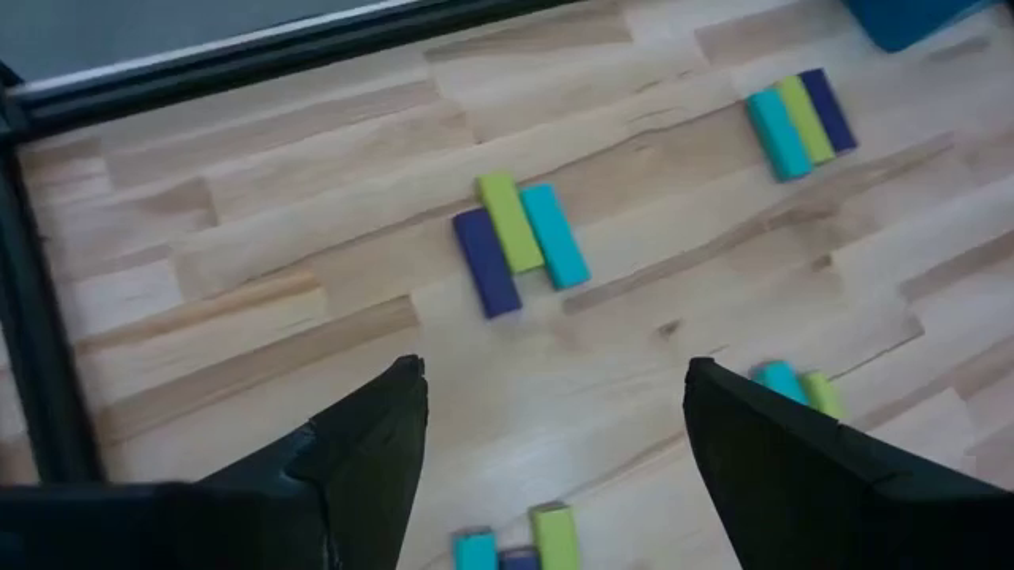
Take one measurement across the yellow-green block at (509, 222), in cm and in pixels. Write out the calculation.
Real size ≈ 7.4 cm
Edge pixels: (490, 173), (528, 268)
Size in the image = √((528 - 490)² + (268 - 173)²) = 102 px
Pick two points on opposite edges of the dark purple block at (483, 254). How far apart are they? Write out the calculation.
Real size ≈ 7.5 cm
Edge pixels: (467, 211), (505, 312)
Size in the image = √((505 - 467)² + (312 - 211)²) = 108 px
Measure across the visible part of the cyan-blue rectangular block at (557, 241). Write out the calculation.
Real size ≈ 7.7 cm
Edge pixels: (535, 185), (574, 285)
Size in the image = √((574 - 535)² + (285 - 185)²) = 107 px
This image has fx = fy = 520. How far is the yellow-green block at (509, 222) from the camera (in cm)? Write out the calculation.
Distance from the camera = focal length · real size / size in the image = 520 · 7.4 / 102 = 37.7 cm
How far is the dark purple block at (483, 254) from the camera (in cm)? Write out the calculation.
Distance from the camera = focal length · real size / size in the image = 520 · 7.5 / 108 = 36.1 cm
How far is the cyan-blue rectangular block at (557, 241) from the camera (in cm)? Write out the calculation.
Distance from the camera = focal length · real size / size in the image = 520 · 7.7 / 107 = 37.4 cm
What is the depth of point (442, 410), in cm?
33.8
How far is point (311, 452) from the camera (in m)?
0.065
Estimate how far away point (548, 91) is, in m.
0.404
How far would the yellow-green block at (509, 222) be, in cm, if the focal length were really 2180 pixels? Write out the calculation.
Distance from the camera = focal length · real size / size in the image = 2180 · 7.4 / 102 = 158.2 cm
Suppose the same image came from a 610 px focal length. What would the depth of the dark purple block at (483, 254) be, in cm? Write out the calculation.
Distance from the camera = focal length · real size / size in the image = 610 · 7.5 / 108 = 42.4 cm
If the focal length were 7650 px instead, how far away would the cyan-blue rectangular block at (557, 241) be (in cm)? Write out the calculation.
Distance from the camera = focal length · real size / size in the image = 7650 · 7.7 / 107 = 550.5 cm
